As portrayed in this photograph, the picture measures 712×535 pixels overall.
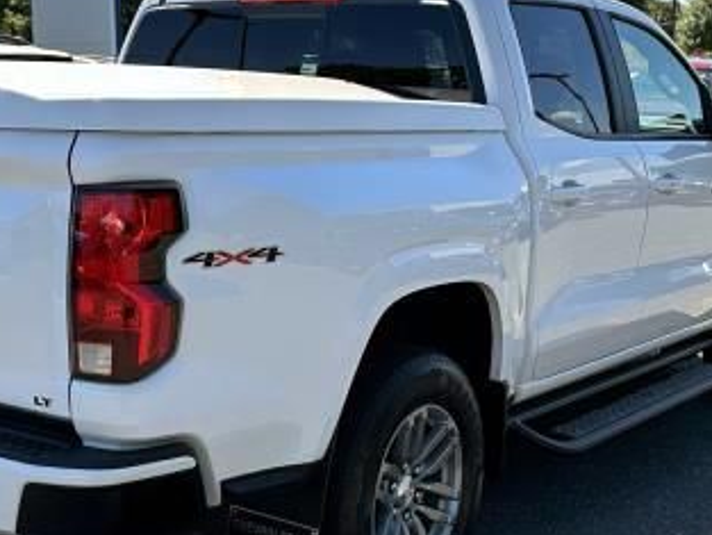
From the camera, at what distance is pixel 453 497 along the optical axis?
3.90 metres

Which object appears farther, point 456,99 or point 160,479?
point 456,99

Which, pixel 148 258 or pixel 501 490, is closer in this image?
pixel 148 258

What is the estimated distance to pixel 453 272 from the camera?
3.64 m

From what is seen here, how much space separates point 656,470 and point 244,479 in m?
2.87

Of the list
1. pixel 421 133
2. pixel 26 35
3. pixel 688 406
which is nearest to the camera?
pixel 421 133

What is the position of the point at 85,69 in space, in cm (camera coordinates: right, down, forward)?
(-81, -59, 361)

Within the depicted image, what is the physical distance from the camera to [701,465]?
553 cm

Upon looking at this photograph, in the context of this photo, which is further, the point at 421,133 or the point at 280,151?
the point at 421,133

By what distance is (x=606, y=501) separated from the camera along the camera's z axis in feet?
16.4

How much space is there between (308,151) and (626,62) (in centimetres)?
243

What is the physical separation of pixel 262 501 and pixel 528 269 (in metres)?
1.43

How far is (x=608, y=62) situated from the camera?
500 centimetres

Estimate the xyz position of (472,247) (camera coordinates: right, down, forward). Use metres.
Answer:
(0.34, -0.06, 3.74)

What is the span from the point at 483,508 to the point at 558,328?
866 millimetres

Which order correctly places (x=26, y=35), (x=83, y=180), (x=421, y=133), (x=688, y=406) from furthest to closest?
(x=26, y=35) > (x=688, y=406) > (x=421, y=133) > (x=83, y=180)

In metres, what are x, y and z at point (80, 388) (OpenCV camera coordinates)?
(-0.62, 0.27, 2.73)

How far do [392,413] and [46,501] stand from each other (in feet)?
3.59

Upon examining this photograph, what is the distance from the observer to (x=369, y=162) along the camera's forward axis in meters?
3.37

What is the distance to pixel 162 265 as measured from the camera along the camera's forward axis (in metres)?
2.72

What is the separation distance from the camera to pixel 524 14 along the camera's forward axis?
178 inches

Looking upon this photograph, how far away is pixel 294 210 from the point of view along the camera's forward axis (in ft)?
9.97
